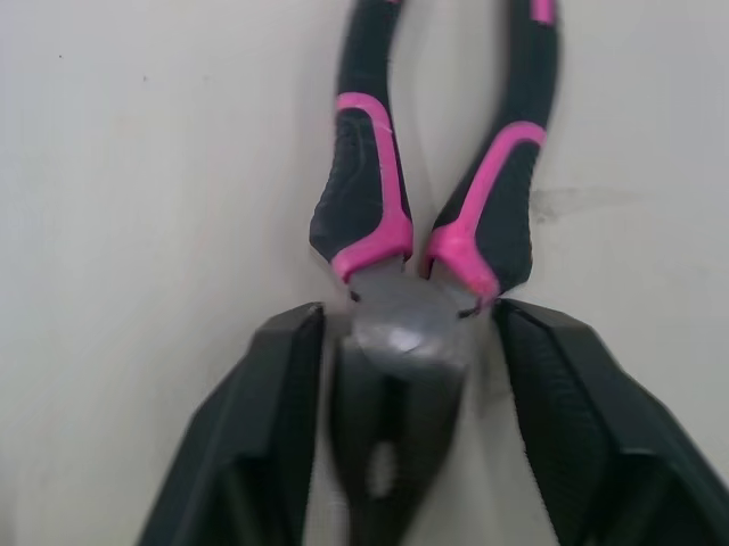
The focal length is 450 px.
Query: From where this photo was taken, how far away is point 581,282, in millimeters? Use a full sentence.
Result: The camera is separated from point 581,282 by 110 millimeters.
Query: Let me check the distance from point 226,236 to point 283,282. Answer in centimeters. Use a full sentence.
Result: A straight line from point 226,236 to point 283,282 would be 2.0 centimeters long.
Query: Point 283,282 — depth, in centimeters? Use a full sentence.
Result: In camera coordinates, point 283,282 has a depth of 10.9 centimeters.
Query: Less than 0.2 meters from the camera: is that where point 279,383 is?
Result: yes
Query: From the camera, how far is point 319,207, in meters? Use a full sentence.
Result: The z-distance from the camera to point 319,207 is 0.095 meters.
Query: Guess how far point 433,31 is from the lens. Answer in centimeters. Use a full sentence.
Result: In this image, the depth of point 433,31 is roughly 13.3 centimeters.
